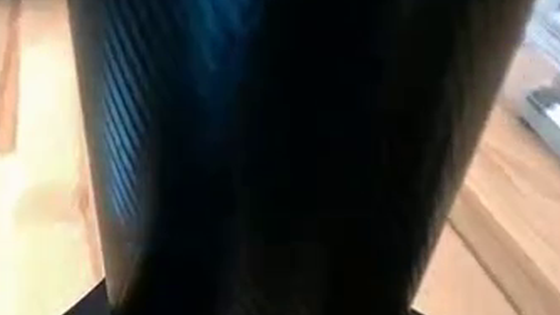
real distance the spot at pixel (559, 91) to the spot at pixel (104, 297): 23.9 cm
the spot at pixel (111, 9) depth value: 4.6 cm
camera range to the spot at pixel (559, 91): 26.5 cm
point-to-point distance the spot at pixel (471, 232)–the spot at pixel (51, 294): 15.3 cm
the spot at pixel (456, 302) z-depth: 18.7 cm
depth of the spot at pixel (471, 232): 21.3 cm
